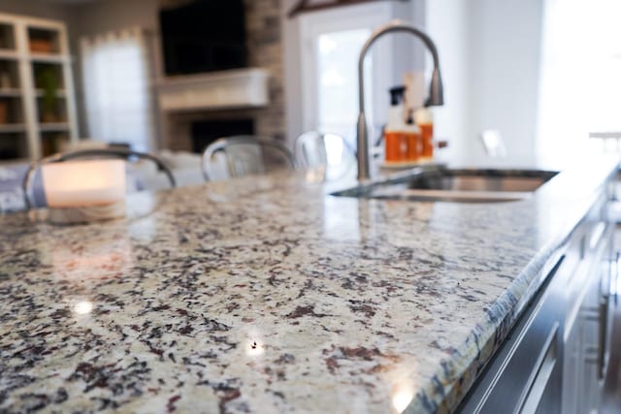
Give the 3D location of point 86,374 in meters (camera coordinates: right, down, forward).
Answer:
(-0.14, 0.11, 0.34)

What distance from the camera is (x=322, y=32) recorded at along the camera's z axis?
5.12m

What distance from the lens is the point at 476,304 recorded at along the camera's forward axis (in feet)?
1.42

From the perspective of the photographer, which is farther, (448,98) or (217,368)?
(448,98)

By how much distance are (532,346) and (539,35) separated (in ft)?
17.3

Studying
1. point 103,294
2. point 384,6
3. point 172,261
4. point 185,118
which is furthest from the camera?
point 185,118

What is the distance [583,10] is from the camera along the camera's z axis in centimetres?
485

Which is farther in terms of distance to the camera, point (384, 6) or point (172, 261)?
point (384, 6)

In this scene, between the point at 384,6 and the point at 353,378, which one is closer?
the point at 353,378

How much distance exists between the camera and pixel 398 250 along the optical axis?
0.64m

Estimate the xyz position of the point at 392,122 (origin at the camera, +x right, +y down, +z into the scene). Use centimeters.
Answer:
(27, -28, 170)

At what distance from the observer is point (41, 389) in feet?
1.05

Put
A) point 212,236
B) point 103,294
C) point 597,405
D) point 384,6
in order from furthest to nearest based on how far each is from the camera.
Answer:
point 384,6 > point 597,405 > point 212,236 > point 103,294

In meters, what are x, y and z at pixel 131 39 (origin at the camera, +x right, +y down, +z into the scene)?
(-2.18, -2.04, 6.32)

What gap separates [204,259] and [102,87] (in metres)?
6.77

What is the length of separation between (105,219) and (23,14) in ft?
22.4

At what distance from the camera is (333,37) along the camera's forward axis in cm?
509

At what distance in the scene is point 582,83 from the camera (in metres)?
4.89

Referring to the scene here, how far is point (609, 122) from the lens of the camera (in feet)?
15.3

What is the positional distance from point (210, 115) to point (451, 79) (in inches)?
106

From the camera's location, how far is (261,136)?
561 centimetres

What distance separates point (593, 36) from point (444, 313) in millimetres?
5327

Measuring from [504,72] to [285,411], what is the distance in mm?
5641
